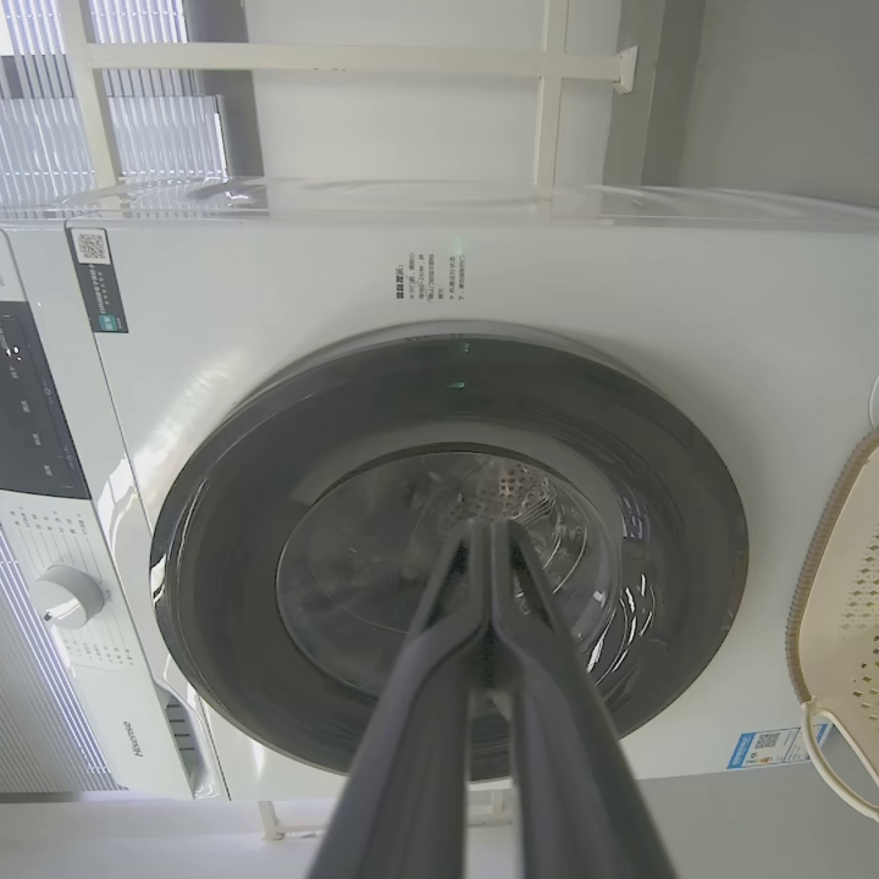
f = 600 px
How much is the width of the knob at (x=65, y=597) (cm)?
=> Approximately 5 cm.
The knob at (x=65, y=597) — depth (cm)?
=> Approximately 50 cm.
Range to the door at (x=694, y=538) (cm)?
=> Approximately 47 cm.
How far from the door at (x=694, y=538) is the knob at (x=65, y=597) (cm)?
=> Approximately 52 cm.
